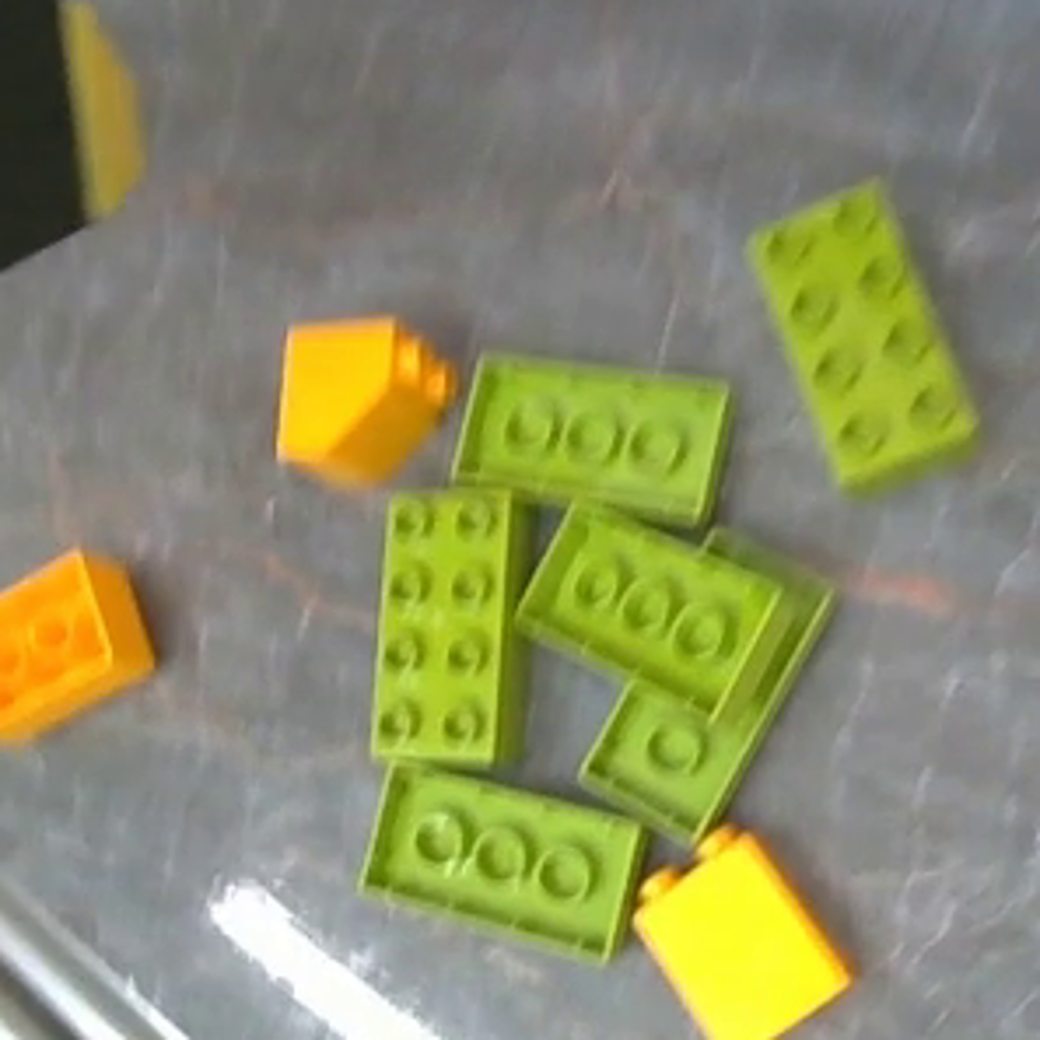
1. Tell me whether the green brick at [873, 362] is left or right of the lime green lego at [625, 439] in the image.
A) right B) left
A
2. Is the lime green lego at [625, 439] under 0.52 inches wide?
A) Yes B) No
B
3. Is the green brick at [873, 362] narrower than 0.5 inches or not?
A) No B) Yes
A
